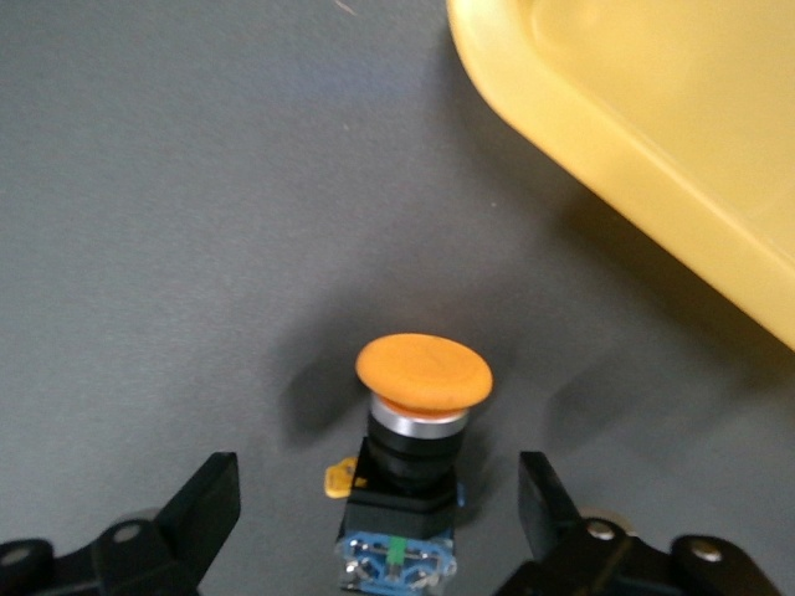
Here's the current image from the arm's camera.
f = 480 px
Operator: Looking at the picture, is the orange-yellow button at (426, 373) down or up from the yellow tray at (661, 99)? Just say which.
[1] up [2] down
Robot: [2] down
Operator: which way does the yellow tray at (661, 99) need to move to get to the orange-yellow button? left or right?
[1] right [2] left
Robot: [2] left
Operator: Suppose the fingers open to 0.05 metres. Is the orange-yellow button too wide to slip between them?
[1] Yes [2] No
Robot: [2] No
